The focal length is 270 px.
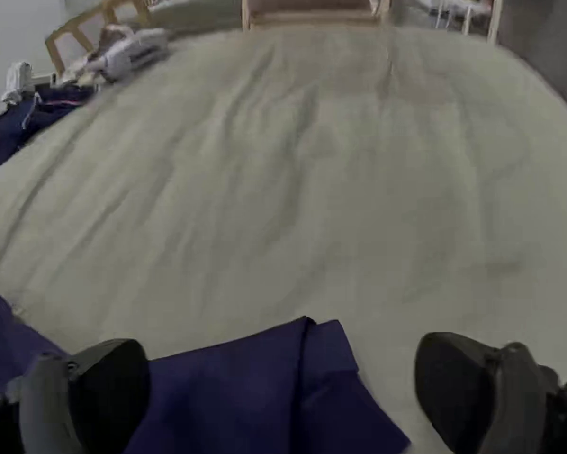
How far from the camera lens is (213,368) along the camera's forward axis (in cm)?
13.8

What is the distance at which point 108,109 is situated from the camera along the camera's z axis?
365mm

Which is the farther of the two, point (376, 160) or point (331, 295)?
point (376, 160)

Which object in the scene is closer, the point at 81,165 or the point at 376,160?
the point at 376,160

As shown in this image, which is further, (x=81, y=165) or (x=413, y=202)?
(x=81, y=165)

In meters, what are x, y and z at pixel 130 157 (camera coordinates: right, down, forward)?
(-0.174, -0.077, 0.267)

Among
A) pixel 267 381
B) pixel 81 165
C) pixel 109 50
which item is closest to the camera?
pixel 267 381

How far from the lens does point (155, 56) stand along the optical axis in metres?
0.480

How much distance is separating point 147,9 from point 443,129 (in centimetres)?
128.5

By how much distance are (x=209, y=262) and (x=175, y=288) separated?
0.030 meters

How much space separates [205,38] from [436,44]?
0.524 m

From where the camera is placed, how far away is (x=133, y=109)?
34.2 centimetres

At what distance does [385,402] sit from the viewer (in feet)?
0.382

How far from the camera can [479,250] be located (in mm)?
154

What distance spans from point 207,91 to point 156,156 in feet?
0.455

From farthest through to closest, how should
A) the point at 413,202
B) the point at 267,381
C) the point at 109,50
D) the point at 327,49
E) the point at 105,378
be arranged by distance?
1. the point at 109,50
2. the point at 327,49
3. the point at 413,202
4. the point at 267,381
5. the point at 105,378

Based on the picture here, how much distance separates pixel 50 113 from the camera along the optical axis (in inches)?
15.68

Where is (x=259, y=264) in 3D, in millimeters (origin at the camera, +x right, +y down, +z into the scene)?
(-15, 24, 174)

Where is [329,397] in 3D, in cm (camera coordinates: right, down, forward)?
(2.4, 8.9, 12.2)

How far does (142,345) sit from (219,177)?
147 millimetres

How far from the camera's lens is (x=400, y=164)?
0.208 m

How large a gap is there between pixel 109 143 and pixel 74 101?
0.936 ft

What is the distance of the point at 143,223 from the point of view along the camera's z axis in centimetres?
20.7
